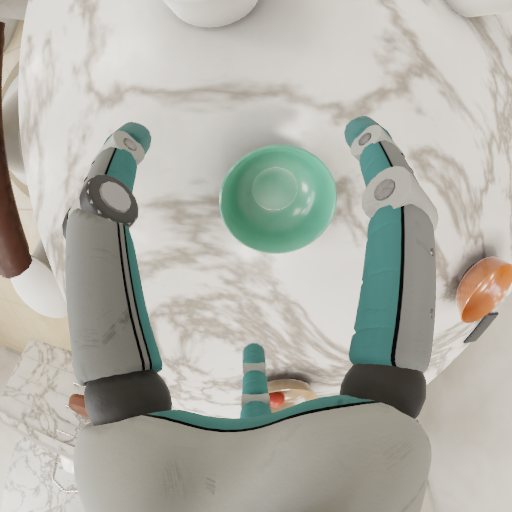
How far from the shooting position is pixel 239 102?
171 millimetres

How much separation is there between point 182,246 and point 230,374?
0.880 feet

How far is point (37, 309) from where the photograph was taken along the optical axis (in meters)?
0.77

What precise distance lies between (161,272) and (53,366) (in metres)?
2.37

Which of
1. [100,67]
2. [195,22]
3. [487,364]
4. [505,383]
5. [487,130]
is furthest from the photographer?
[487,364]

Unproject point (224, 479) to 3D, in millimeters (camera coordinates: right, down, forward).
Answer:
(-5, 34, 27)

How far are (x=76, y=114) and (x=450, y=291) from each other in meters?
0.53

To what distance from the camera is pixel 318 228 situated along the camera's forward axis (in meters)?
0.20

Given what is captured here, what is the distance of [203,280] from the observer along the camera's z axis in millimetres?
274

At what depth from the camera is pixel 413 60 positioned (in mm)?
141

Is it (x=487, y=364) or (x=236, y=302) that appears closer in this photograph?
(x=236, y=302)

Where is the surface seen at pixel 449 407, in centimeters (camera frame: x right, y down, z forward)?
(194.9, 152.6, 163.3)

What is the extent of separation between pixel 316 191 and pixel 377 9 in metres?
0.18

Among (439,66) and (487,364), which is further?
(487,364)

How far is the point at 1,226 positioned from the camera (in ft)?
1.26

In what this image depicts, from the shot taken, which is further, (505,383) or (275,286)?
(505,383)

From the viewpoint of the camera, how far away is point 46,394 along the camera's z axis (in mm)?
1336

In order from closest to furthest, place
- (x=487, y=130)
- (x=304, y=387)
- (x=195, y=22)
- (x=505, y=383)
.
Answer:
(x=195, y=22) < (x=487, y=130) < (x=304, y=387) < (x=505, y=383)

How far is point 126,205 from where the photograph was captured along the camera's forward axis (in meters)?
0.06

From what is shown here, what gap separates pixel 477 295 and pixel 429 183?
258 mm

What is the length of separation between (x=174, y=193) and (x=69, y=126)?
5.08 inches

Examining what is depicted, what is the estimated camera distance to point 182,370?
1.290ft

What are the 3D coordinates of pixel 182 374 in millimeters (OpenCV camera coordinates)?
(-133, 214, 402)
